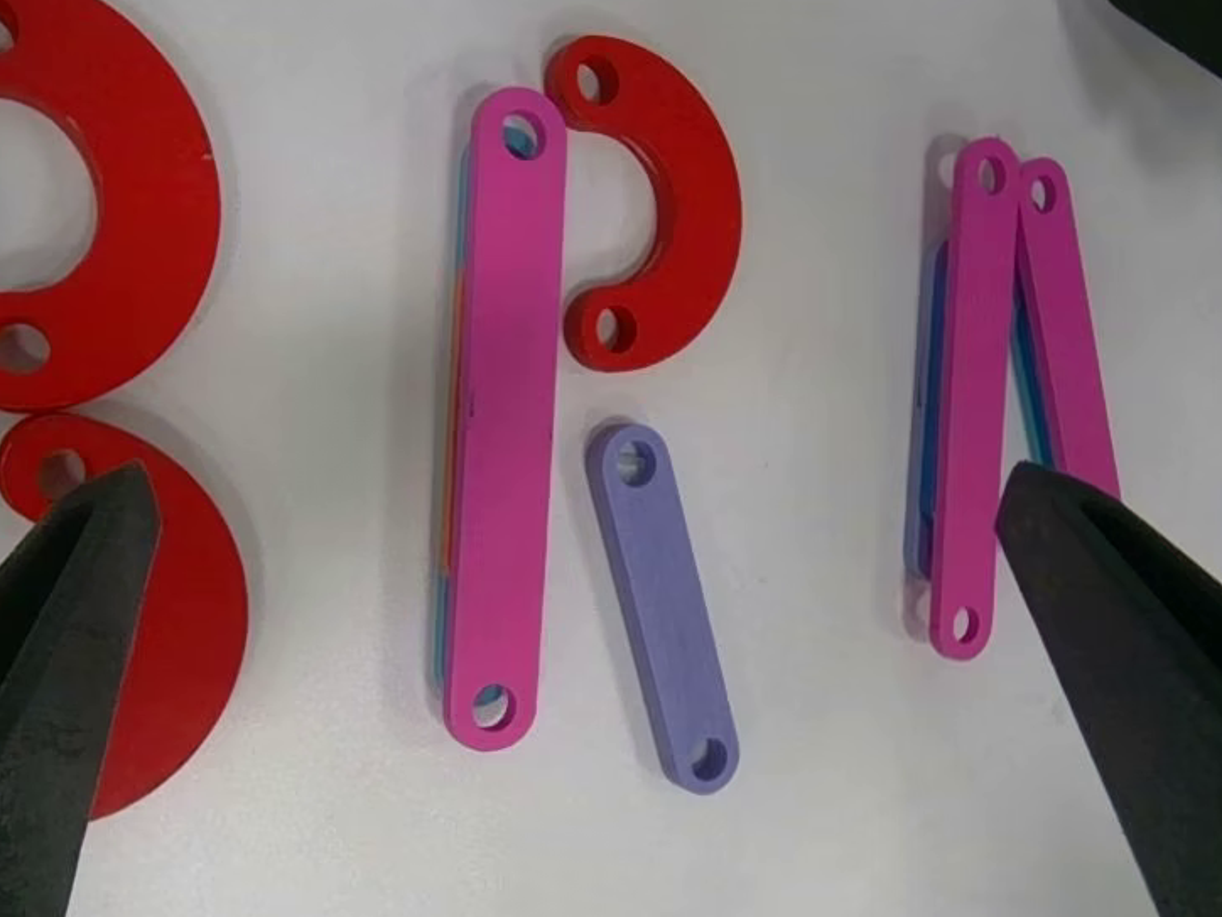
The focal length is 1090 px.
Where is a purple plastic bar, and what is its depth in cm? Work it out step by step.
Location: (627, 453)
Endpoints: (619, 425), (710, 792)
Apparent size = sqrt((710 - 619)^2 + (792 - 425)^2) = 378 px
True size ≈ 8.8 cm
Depth = focal length * true size / apparent size = 1090 * 8.8 / 378 = 25.4 cm
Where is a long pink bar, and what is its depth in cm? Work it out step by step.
Location: (988, 169)
Endpoints: (954, 657), (987, 140)
Apparent size = sqrt((987 - 954)^2 + (657 - 140)^2) = 518 px
True size ≈ 12.9 cm
Depth = focal length * true size / apparent size = 1090 * 12.9 / 518 = 27.1 cm
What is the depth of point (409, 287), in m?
0.216
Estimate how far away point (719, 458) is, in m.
0.253
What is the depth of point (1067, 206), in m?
0.283
